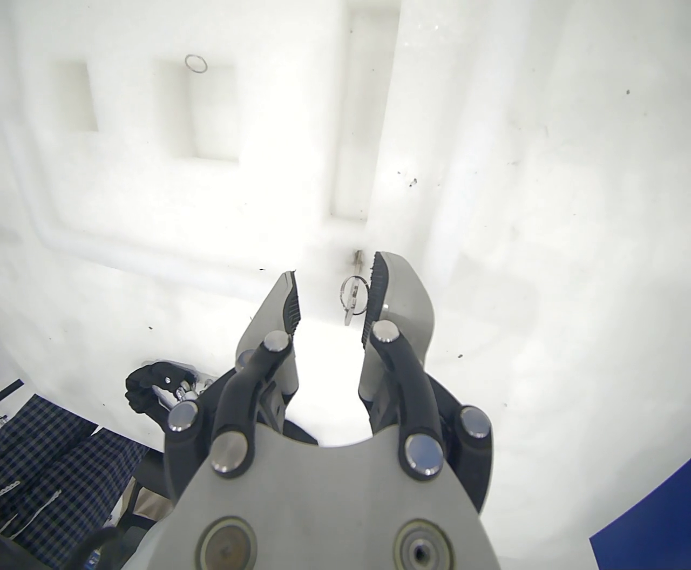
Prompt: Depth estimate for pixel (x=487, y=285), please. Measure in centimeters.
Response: Around 16.6 centimeters.

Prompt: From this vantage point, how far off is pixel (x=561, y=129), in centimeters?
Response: Around 11.9 centimeters.

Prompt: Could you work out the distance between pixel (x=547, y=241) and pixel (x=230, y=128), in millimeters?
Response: Around 190 millimeters.

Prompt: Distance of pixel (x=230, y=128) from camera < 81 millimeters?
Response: No.

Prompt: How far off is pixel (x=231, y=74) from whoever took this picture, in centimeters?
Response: Around 12.1 centimeters.

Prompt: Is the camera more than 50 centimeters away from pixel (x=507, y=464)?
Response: No.

